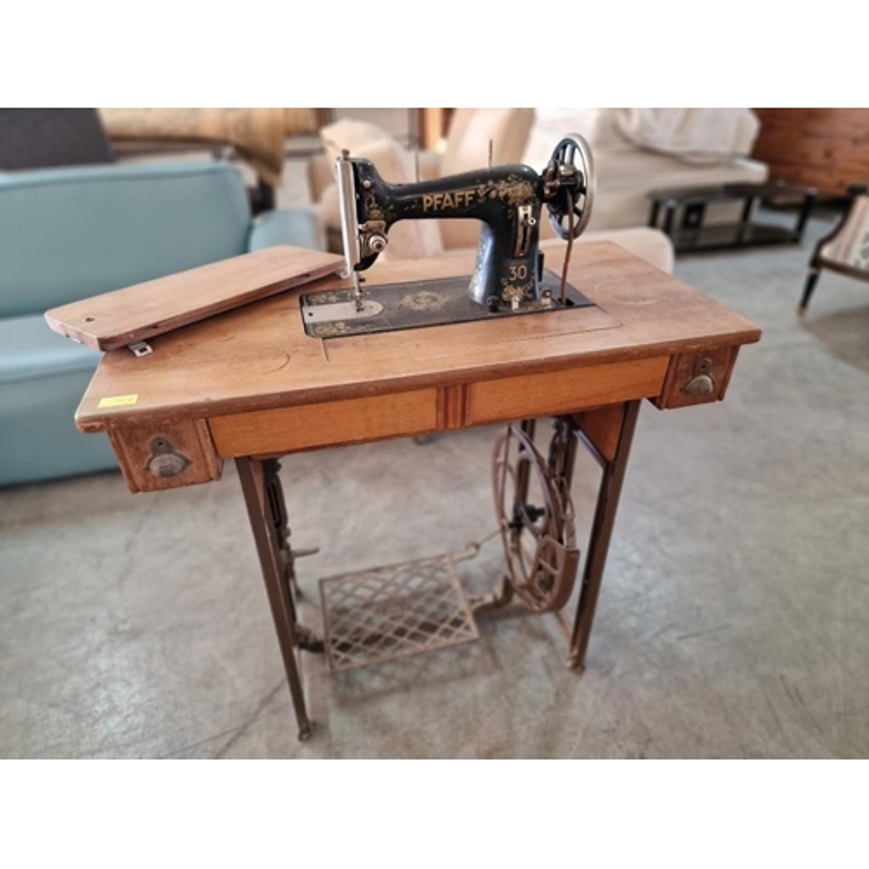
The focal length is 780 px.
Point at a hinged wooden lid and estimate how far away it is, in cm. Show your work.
Pixel: (188, 298)
Edges: (53, 329), (338, 256)
Apparent size = √((338 − 53)² + (329 − 256)²) = 294 px
Actual size ≈ 37.6 cm
Distance from the camera = focal length × actual size ÷ apparent size = 780 × 37.6 ÷ 294 = 99.8 cm
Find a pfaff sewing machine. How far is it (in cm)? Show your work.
Pixel: (494, 256)
Edges: (303, 298), (591, 200)
Apparent size = √((591 − 303)² + (298 − 200)²) = 304 px
Actual size ≈ 39.1 cm
Distance from the camera = focal length × actual size ÷ apparent size = 780 × 39.1 ÷ 304 = 100.3 cm
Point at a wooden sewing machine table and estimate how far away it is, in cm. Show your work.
Pixel: (411, 395)
Edges: (82, 426), (755, 338)
Apparent size = √((755 − 82)² + (426 − 338)²) = 679 px
Actual size ≈ 81.7 cm
Distance from the camera = focal length × actual size ÷ apparent size = 780 × 81.7 ÷ 679 = 93.9 cm
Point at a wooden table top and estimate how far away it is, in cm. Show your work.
Pixel: (405, 357)
Edges: (87, 393), (755, 325)
Apparent size = √((755 − 87)² + (393 − 325)²) = 671 px
Actual size ≈ 80.7 cm
Distance from the camera = focal length × actual size ÷ apparent size = 780 × 80.7 ÷ 671 = 93.8 cm
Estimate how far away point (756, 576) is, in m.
1.513
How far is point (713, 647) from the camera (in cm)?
137.2
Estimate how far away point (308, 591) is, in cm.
150.5
